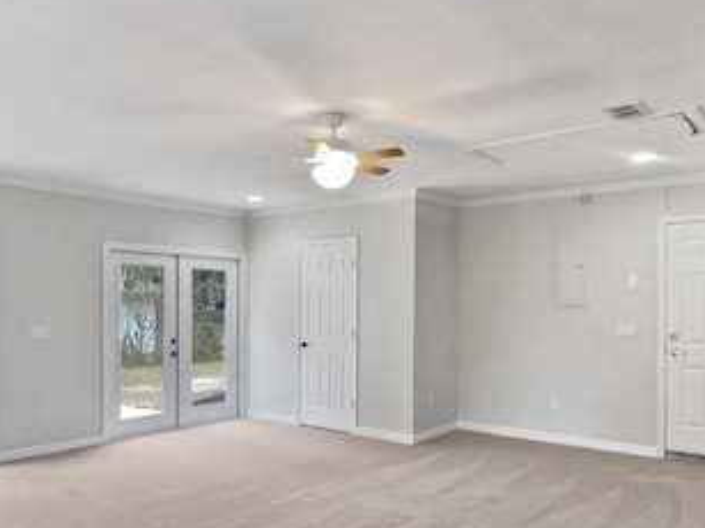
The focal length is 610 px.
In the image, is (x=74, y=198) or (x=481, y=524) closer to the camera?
(x=481, y=524)

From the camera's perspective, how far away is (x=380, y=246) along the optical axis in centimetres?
657

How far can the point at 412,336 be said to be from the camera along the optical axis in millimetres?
6219

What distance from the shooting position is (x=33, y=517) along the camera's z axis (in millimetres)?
3914

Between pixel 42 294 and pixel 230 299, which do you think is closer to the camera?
pixel 42 294

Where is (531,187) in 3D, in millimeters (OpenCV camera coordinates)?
(1779, -718, 6261)

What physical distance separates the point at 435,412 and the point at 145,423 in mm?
3177

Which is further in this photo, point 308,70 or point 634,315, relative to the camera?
point 634,315

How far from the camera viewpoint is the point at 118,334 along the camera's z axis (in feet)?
20.9

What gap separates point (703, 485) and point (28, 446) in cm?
588

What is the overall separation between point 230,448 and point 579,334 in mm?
3675

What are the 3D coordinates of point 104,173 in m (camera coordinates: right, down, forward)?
(-2.18, -0.76, 5.48)

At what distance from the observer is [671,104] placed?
3697 mm

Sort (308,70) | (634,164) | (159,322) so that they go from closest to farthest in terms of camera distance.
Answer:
(308,70), (634,164), (159,322)

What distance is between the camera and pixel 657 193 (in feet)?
19.2

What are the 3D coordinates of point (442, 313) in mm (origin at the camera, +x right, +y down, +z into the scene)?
(974, 582, 6688)

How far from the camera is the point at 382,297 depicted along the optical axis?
256 inches

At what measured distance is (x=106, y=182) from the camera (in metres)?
5.89

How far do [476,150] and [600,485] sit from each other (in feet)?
9.08

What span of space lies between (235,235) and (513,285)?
341 centimetres

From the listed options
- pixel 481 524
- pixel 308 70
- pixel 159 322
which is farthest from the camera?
pixel 159 322

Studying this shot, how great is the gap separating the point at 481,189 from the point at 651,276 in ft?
5.95

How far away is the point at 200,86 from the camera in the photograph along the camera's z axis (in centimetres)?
335
